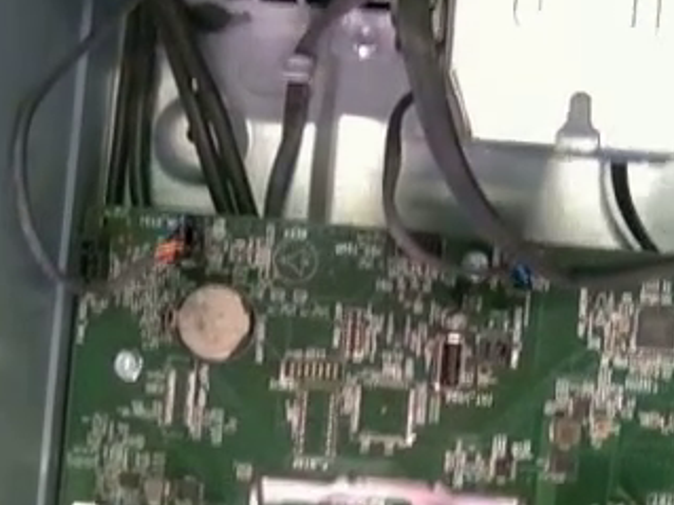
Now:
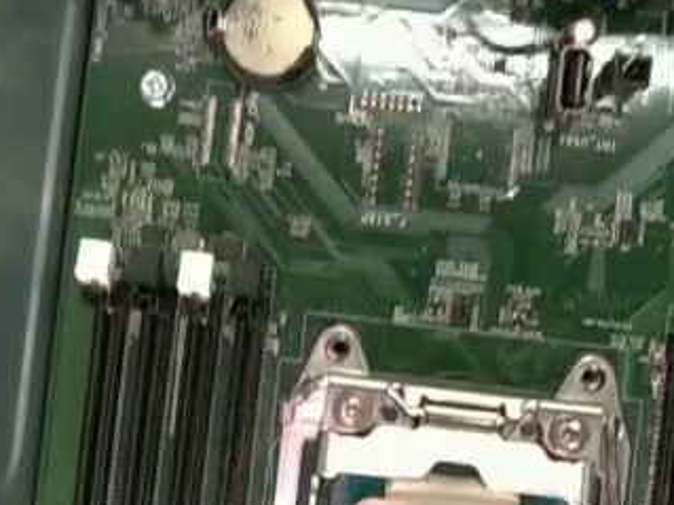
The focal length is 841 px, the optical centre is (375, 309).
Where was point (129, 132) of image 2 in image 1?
[107, 399]
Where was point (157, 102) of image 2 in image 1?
[128, 376]
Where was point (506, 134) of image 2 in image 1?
[404, 393]
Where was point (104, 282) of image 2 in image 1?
out of view
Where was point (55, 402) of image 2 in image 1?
out of view
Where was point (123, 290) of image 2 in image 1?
out of view
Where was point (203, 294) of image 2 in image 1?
out of view
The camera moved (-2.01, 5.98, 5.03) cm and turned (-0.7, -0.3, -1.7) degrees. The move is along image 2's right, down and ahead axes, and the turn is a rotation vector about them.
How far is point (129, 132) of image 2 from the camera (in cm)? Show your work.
Same point in image 1: (107, 399)
Lens distortion: small
Corrected for the turn = (107, 399) rotated by (0.7, 0.3, 1.7) degrees = (110, 381)
Shift in y = 381 - 132 = 249 px
Pixels from centre = 381 - 309 = 72 px
Depth = (focal length * move down - pixels from centre * move ahead) / shift = (841 * 5.98 - 72 * 5.03) / 249 = (5029.18 - 362.16) / 249 = 4667.02 / 249 = 18.7 cm
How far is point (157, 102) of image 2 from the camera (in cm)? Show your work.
Same point in image 1: (128, 376)
Lens distortion: small
Corrected for the turn = (128, 376) rotated by (0.7, 0.3, 1.7) degrees = (131, 358)
Shift in y = 358 - 102 = 256 px
Pixels from centre = 358 - 309 = 49 px
Depth = (focal length * move down - pixels from centre * move ahead) / shift = (841 * 5.98 - 49 * 5.03) / 256 = (5029.18 - 246.47) / 256 = 4782.71 / 256 = 18.7 cm
